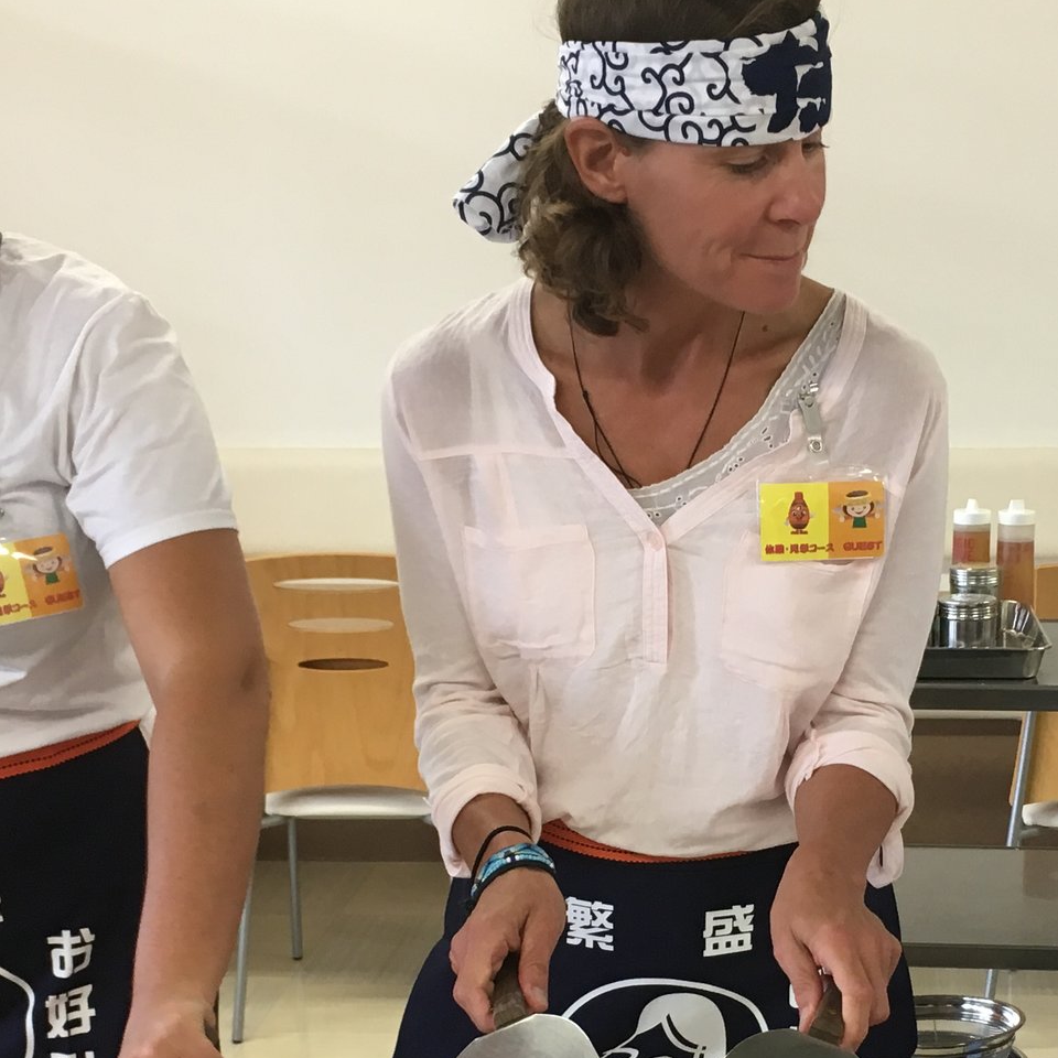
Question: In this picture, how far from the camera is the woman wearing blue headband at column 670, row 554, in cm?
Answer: 204.0 cm.

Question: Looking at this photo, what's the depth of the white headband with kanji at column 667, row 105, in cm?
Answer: 190.7 cm.

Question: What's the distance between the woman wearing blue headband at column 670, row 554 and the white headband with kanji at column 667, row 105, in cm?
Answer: 29.6 cm.

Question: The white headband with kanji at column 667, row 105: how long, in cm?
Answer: 24.3 cm.

